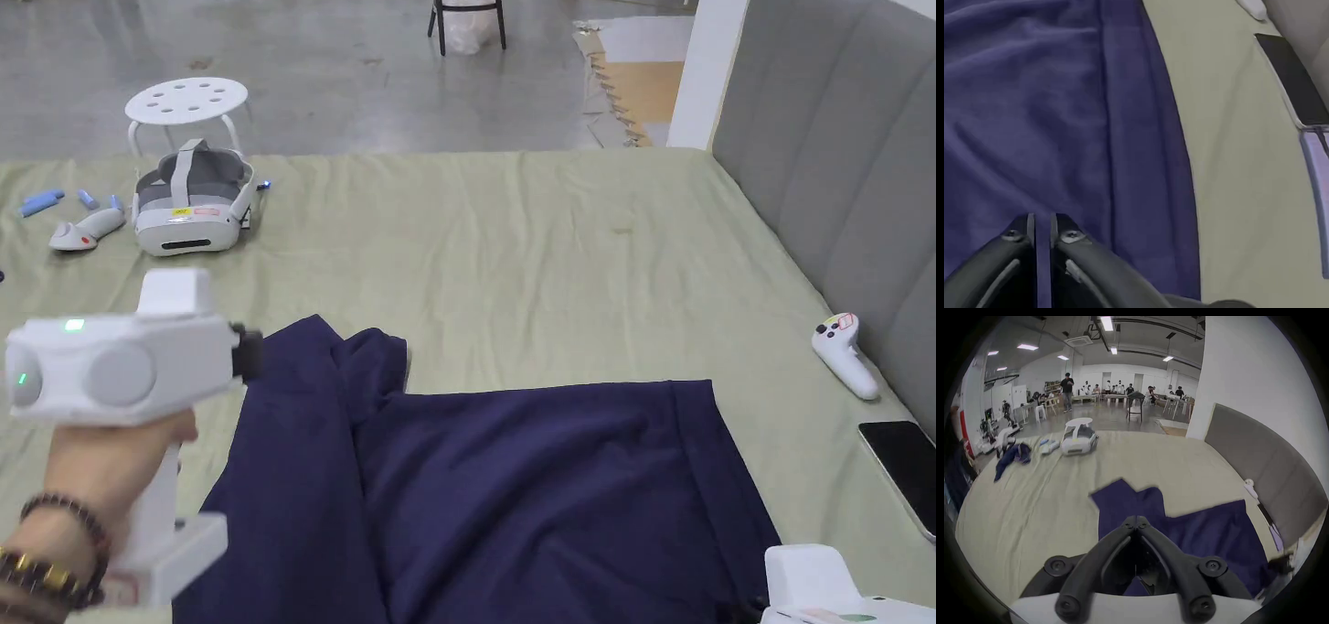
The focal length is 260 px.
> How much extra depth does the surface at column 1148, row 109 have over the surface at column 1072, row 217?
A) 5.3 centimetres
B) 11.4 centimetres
A
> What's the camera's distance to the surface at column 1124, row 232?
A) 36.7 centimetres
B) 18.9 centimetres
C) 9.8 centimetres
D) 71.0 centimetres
B
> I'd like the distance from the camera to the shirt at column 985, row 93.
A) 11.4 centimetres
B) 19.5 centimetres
B
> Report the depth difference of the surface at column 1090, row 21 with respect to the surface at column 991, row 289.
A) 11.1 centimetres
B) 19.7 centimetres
B
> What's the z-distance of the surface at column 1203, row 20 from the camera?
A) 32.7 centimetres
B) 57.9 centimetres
A
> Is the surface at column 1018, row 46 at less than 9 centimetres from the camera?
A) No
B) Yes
A
